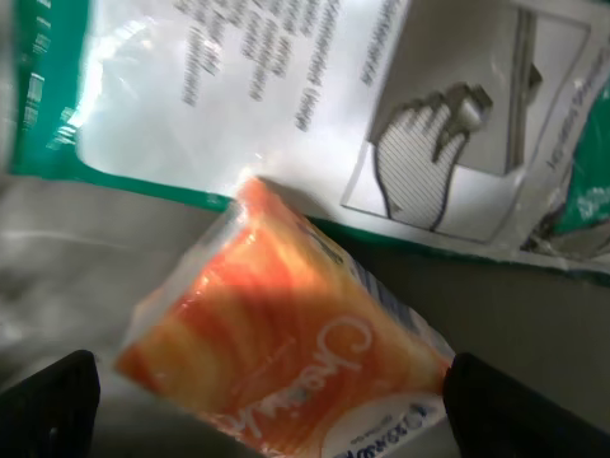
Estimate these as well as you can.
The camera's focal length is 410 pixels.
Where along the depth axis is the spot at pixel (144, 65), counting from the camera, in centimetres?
roughly 8.4 cm
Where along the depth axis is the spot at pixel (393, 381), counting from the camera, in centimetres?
roughly 9.1 cm
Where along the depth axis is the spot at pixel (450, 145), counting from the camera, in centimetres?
roughly 9.5 cm
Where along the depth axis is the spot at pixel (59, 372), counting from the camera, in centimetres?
roughly 8.0 cm
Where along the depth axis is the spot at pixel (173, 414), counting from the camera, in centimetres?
roughly 13.2 cm
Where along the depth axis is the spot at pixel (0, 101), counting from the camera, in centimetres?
roughly 9.3 cm
